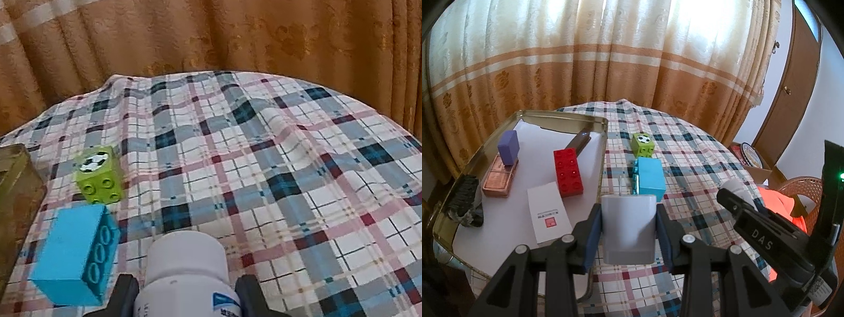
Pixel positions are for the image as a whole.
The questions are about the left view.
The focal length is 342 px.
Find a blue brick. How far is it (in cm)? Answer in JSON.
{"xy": [78, 260], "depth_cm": 19.7}
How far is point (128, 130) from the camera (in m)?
0.348
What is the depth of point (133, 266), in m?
0.223
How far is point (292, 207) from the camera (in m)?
0.222
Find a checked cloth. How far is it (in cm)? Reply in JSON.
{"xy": [320, 213], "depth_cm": 21.0}
